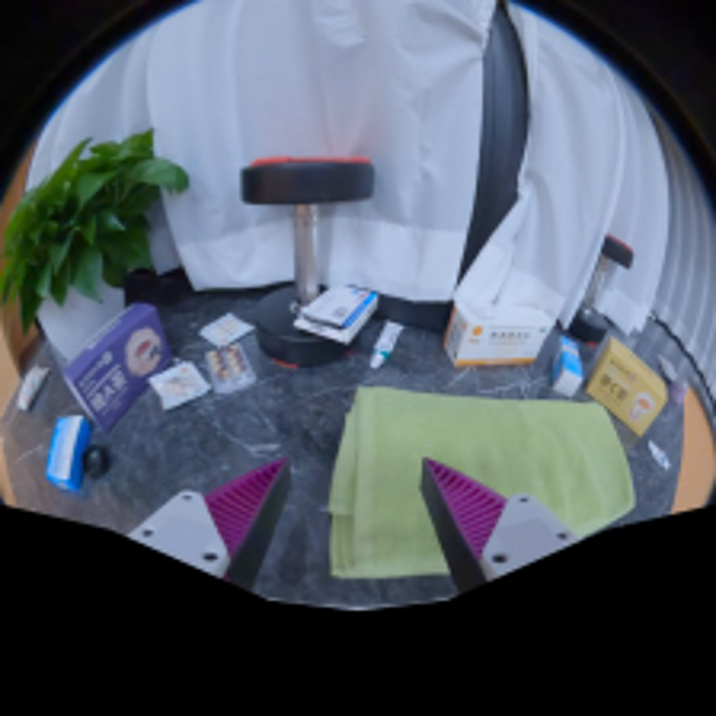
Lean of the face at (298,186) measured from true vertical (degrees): 1
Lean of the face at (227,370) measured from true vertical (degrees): 88
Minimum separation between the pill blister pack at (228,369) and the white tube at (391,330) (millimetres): 161
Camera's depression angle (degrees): 40
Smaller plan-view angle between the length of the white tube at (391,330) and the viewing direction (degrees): 14
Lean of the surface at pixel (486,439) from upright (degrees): 90
